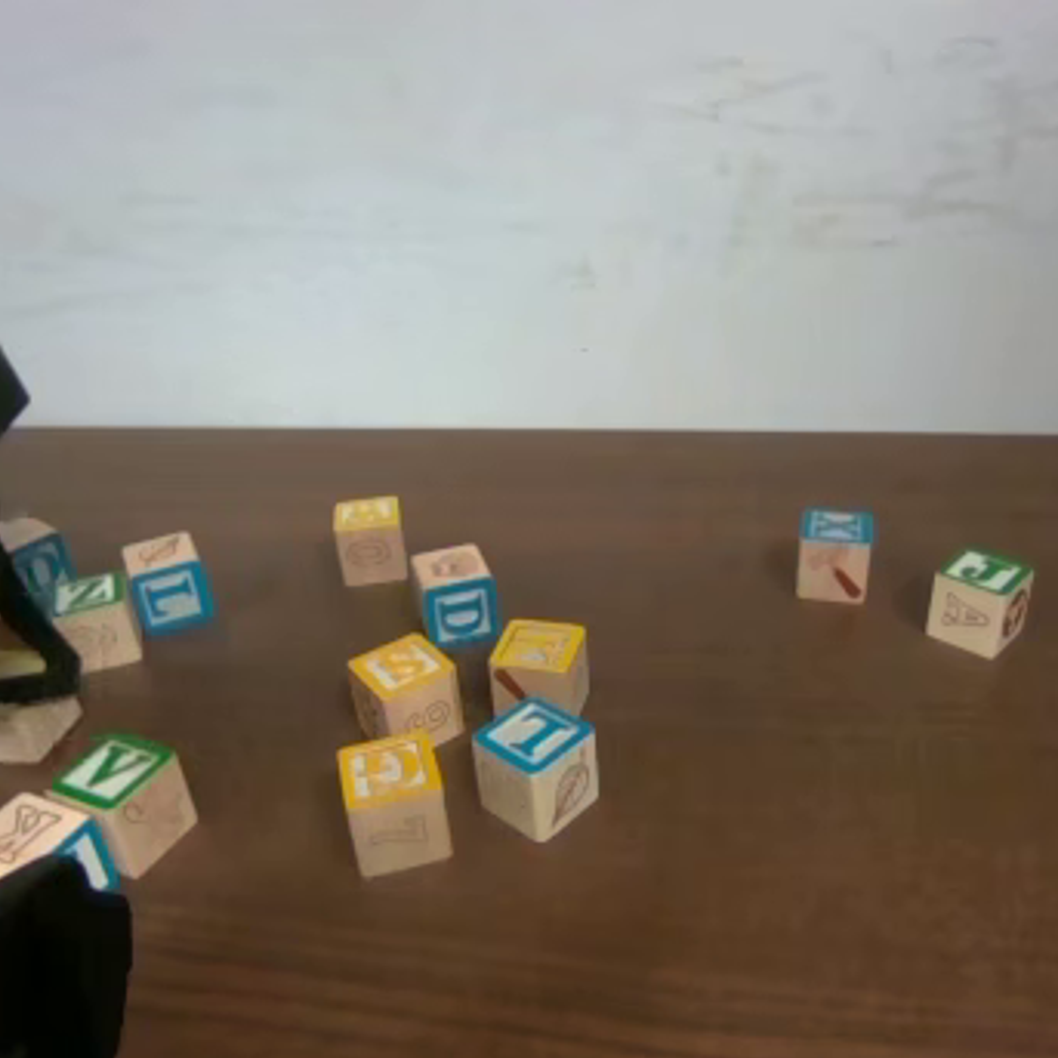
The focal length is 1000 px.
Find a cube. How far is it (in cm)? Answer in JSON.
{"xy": [538, 741], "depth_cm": 32.9}
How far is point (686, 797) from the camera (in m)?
0.348
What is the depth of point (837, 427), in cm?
61.6
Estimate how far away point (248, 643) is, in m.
0.442
